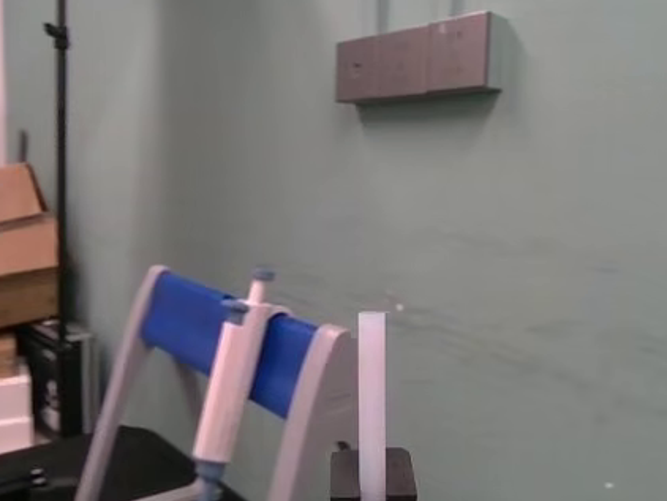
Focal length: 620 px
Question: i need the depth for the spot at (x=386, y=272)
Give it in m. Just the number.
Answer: 0.897

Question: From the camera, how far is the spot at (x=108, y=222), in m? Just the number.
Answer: 1.647

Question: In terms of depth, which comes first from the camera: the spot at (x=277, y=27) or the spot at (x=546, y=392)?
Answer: spot at (x=546, y=392)

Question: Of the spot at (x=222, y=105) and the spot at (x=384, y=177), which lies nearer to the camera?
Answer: spot at (x=384, y=177)

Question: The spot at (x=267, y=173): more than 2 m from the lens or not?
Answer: no

